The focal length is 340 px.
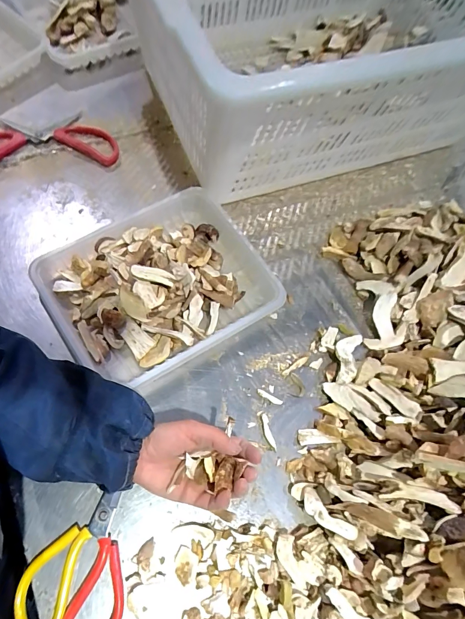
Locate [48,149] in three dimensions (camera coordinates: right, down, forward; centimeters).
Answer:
(-29.1, -23.8, 54.3)

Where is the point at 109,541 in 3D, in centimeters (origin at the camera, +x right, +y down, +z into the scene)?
(-12.5, 23.7, 28.9)

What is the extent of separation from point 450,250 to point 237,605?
505 mm

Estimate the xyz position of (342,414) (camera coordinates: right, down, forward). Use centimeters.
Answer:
(12.7, 13.1, 41.4)

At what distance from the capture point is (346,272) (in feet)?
1.713

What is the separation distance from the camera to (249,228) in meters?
0.532

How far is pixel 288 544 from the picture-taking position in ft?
1.069

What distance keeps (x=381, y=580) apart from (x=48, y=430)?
1.146 ft

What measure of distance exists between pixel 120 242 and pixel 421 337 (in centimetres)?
40.6

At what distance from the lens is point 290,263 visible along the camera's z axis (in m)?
0.513

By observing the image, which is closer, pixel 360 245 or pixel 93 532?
pixel 93 532

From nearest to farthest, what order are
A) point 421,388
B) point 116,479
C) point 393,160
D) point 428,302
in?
point 116,479 < point 421,388 < point 428,302 < point 393,160

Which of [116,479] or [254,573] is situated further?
[254,573]

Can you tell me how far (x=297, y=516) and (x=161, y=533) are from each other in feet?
0.496

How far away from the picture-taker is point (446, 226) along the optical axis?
577mm

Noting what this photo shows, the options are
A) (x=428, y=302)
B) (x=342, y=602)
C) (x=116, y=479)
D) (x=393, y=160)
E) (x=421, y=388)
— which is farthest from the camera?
(x=393, y=160)

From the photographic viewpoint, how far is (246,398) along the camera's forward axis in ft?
1.335

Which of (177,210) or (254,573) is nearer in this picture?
(254,573)

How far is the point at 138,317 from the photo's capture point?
0.384m

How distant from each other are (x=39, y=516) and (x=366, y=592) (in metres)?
0.346

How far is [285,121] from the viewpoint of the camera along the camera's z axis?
0.418 m

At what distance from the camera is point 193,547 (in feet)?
1.012

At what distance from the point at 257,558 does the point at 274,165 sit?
0.472 metres
